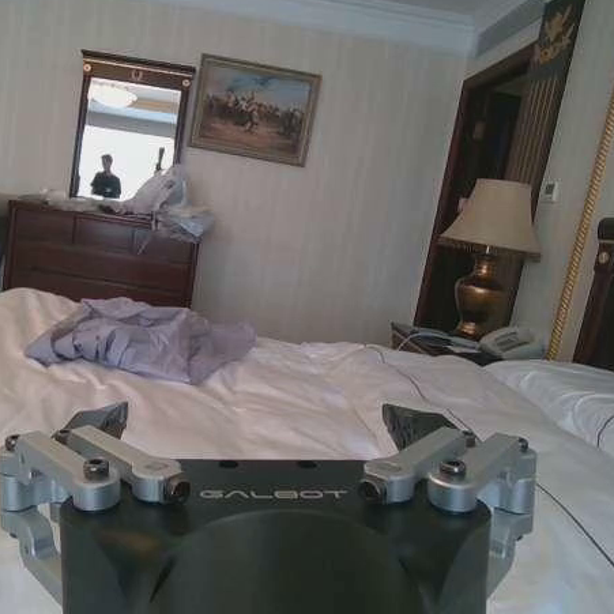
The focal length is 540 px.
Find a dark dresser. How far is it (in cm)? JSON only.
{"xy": [70, 253], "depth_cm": 321.5}
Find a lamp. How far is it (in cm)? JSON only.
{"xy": [494, 222], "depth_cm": 227.3}
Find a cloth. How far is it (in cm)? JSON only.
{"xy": [124, 334], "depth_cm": 121.3}
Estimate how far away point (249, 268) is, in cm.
371.9
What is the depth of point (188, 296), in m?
3.262
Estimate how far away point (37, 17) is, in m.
3.460
